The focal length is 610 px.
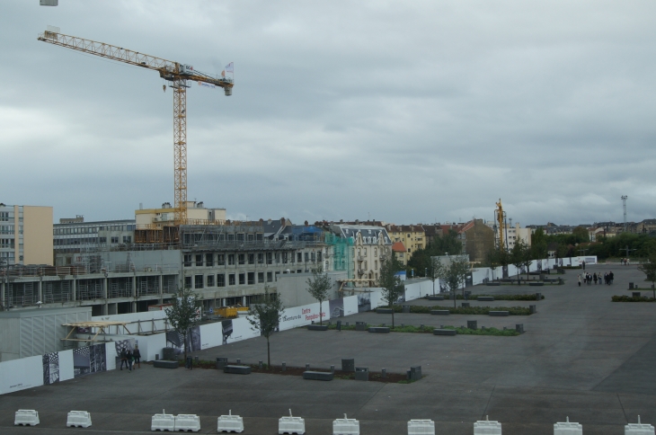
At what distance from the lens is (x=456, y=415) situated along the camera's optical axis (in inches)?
853

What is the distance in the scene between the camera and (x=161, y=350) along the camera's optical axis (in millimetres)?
35531

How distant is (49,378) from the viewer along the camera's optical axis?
2998 cm

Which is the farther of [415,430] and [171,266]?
[171,266]

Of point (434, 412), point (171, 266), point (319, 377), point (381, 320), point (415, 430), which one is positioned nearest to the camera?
point (415, 430)

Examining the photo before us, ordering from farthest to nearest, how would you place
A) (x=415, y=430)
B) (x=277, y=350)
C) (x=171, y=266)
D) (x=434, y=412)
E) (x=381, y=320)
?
(x=171, y=266)
(x=381, y=320)
(x=277, y=350)
(x=434, y=412)
(x=415, y=430)

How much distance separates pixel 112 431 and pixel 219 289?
181ft

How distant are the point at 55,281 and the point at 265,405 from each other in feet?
132

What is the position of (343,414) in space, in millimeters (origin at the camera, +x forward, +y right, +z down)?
(22672, 581, 7284)

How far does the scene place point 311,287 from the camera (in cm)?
5053

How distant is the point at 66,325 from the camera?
3397cm

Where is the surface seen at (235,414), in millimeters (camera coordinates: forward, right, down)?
(23062, -3460, 7410)

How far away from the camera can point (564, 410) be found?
71.3 feet

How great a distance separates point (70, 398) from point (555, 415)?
65.3 feet

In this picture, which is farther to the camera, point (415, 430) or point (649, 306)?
point (649, 306)

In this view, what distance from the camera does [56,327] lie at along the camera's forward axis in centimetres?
3378

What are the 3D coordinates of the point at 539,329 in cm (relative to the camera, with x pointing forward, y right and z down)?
(4159, 1434, 758)

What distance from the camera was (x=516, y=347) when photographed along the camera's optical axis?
116 ft

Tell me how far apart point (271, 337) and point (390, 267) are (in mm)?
12065

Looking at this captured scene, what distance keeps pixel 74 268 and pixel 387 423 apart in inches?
1842

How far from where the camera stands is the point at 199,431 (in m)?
21.1

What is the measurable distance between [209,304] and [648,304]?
155 ft

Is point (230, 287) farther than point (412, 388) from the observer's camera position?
Yes
